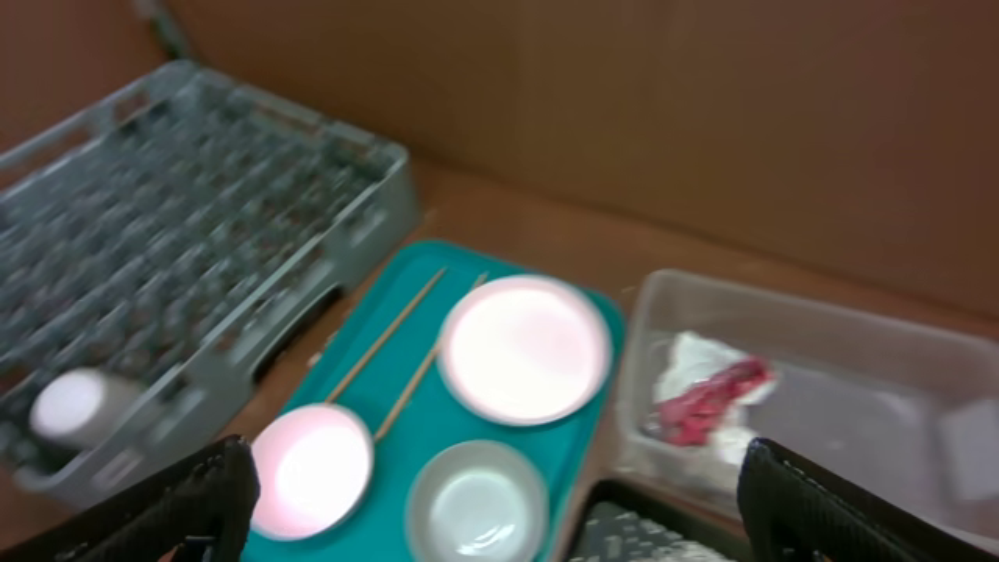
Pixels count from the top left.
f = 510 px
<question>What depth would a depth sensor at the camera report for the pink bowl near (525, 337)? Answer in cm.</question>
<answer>~58.3 centimetres.</answer>
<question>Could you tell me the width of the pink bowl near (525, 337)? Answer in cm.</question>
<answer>~18.5 centimetres.</answer>
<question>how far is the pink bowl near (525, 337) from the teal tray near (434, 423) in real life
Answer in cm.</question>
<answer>~13.9 centimetres.</answer>
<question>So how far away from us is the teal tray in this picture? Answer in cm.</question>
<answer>~53.0 centimetres.</answer>
